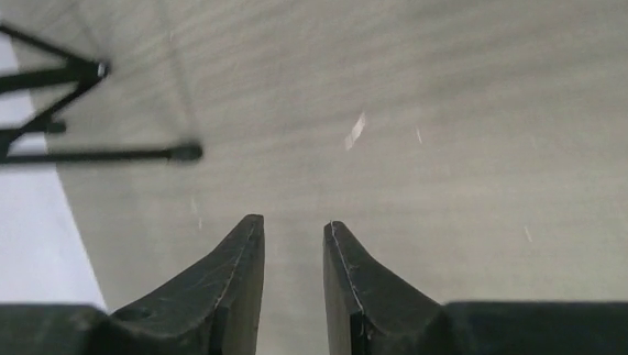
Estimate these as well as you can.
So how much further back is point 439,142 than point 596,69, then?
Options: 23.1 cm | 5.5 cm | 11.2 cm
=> 5.5 cm
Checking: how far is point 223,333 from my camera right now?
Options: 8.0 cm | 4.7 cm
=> 8.0 cm
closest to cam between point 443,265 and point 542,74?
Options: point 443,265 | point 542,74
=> point 542,74
